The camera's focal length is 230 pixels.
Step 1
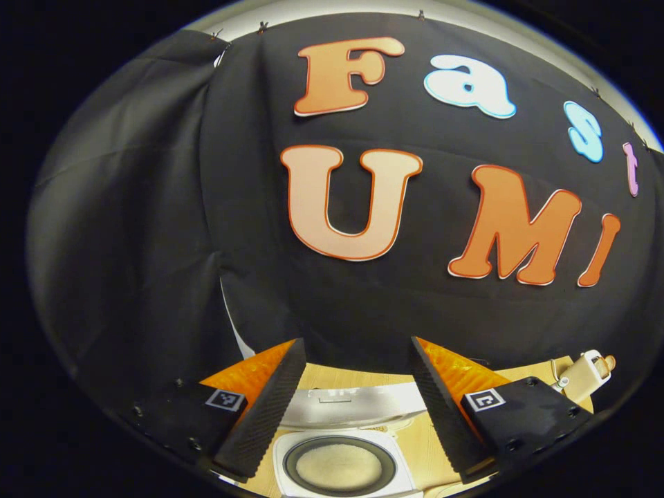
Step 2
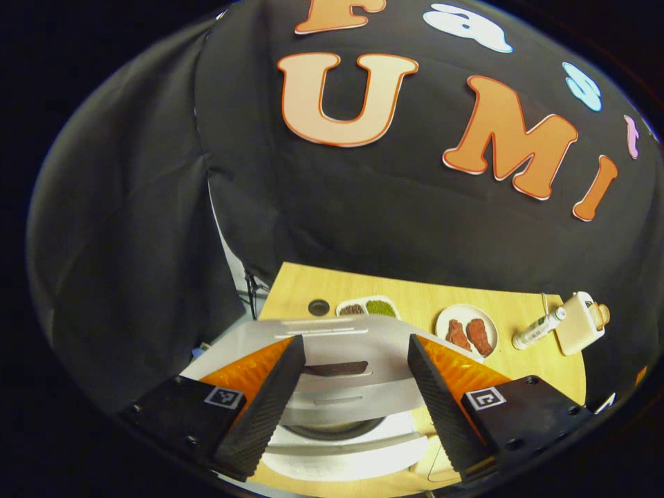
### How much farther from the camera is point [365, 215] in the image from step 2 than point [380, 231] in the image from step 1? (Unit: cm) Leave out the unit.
11.4

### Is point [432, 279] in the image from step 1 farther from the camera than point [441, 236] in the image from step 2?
No.

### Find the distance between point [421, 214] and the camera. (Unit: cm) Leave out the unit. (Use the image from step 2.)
55.7

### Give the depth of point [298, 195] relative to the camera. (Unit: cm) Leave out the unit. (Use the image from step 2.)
64.3

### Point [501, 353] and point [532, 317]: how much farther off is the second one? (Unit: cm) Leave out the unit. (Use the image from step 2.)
7.3

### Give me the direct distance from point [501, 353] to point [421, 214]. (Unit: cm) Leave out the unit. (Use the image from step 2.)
50.6

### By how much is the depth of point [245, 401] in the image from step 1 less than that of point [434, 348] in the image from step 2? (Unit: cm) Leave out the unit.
4.8

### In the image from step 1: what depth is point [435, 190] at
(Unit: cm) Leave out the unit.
42.4

